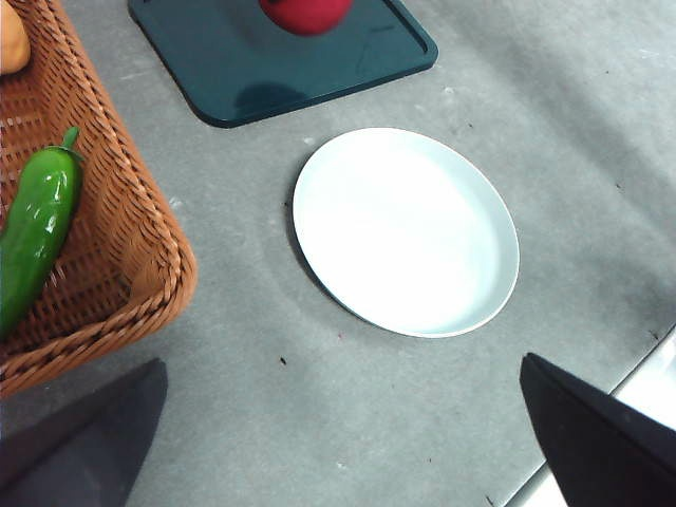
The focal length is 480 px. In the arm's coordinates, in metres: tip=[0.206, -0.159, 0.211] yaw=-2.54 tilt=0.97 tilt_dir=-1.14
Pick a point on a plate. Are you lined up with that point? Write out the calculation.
Plate: pixel (407, 232)
Spot straight below the gripper: (269, 486)
Offset right in the image ≈ 0.093 m
Offset up in the image ≈ 0.185 m
Image right, in the arm's axes = (cos(yaw), sin(yaw)) = (cos(-2.54), sin(-2.54)) = (-0.824, -0.566)
Image up, in the arm's axes = (-sin(yaw), cos(yaw)) = (0.566, -0.824)
Move = offset right × image right + offset up × image up = 0.093 × (-0.824, -0.566) + 0.185 × (0.566, -0.824) = (0.028, -0.205) m
New position = tip + move = (0.206, -0.159) + (0.028, -0.205) = (0.234, -0.364) m
Length of the move = √(0.028² + (-0.205)²) = 0.207 m
Lined up (within 0.02 m)? 0.207 ≥ 0.02, so no
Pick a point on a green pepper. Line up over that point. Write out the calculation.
Green pepper: pixel (34, 232)
Spot straight below the gripper: (269, 486)
Offset right in the image ≈ -0.146 m
Offset up in the image ≈ 0.117 m
Image right, in the arm's axes = (cos(yaw), sin(yaw)) = (cos(-2.54), sin(-2.54)) = (-0.824, -0.566)
Image up, in the arm's axes = (-sin(yaw), cos(yaw)) = (0.566, -0.824)
Move = offset right × image right + offset up × image up = -0.146 × (-0.824, -0.566) + 0.117 × (0.566, -0.824) = (0.187, -0.014) m
New position = tip + move = (0.206, -0.159) + (0.187, -0.014) = (0.393, -0.173) m
Length of the move = √(0.187² + (-0.014)²) = 0.188 m
Lined up before the move (within 0.02 m)? 0.188 ≥ 0.02, so no
